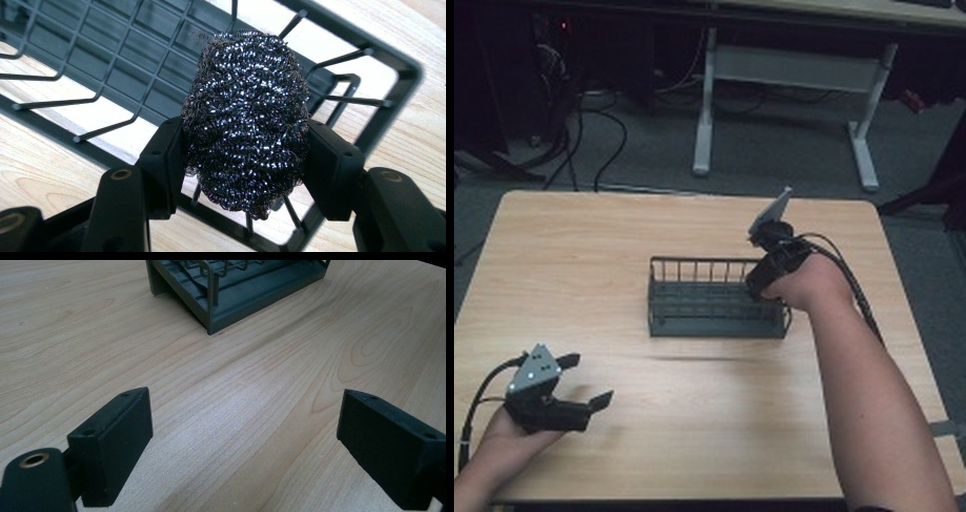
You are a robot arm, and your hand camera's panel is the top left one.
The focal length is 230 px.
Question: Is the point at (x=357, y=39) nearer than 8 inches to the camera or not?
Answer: Yes

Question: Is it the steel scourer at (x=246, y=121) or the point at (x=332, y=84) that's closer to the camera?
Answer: For the steel scourer at (x=246, y=121) versus the point at (x=332, y=84), closer to the camera is the steel scourer at (x=246, y=121).

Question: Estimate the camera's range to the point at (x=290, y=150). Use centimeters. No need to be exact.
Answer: The camera is separated from the point at (x=290, y=150) by 7 centimeters.

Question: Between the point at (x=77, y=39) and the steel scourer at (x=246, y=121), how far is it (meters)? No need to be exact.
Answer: The point at (x=77, y=39) lies at a distance from the steel scourer at (x=246, y=121) of about 0.15 meters.

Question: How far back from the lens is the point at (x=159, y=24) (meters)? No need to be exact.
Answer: The depth of the point at (x=159, y=24) is 0.15 meters.

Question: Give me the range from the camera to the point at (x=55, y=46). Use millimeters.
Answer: The z-distance from the camera to the point at (x=55, y=46) is 167 millimeters.

